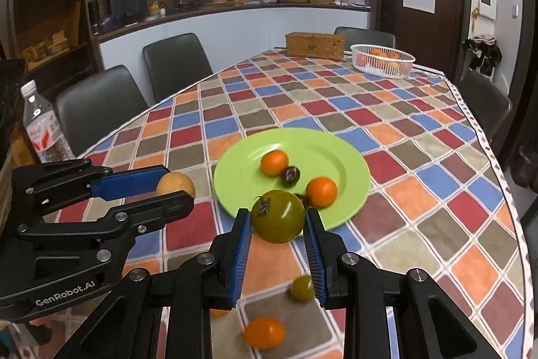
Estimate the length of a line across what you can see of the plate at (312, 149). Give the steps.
True span ≈ 22.3 cm
Edge pixels: (215, 166), (372, 185)
Span in pixels = sqrt((372 - 215)^2 + (185 - 166)^2) = 158 px
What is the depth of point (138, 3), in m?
1.070
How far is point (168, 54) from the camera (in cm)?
102.5
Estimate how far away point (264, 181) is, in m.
0.328
